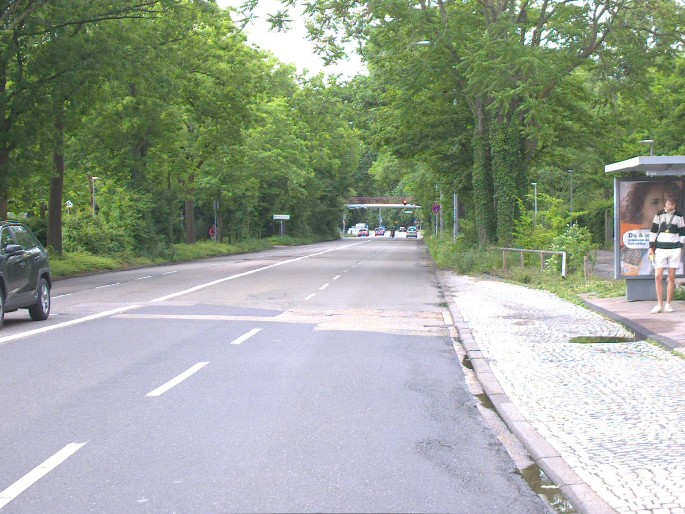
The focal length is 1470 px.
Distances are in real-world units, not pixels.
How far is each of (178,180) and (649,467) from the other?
68.6 metres

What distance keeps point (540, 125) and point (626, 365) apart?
33.0 m

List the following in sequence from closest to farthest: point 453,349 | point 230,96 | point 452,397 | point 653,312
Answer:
1. point 452,397
2. point 453,349
3. point 653,312
4. point 230,96

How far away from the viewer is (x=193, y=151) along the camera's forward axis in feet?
247

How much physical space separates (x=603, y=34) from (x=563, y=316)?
21784 millimetres

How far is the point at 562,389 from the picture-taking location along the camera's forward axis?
1412 cm

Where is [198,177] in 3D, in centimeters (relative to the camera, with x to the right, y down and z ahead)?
(-771, -425, 7848)

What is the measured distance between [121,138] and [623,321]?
46.6 metres

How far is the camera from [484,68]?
145 feet

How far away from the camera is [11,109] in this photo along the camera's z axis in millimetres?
46963

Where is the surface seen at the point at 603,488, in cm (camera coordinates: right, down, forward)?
(161, 142, 908)

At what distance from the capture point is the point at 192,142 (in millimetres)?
74925

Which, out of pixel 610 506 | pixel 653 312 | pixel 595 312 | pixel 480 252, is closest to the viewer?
pixel 610 506

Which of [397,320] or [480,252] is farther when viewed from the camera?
[480,252]

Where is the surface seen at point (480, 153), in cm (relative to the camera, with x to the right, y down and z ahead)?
(481, -357, 5105)

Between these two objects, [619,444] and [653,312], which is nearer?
[619,444]

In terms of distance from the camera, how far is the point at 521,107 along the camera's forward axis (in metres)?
48.1

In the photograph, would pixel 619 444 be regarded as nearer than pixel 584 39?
Yes

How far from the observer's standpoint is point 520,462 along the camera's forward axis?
10166 mm

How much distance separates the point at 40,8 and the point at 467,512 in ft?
129

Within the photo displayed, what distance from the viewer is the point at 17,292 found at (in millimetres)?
22002

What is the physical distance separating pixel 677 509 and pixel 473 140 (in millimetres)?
44043

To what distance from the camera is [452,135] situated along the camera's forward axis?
168 feet
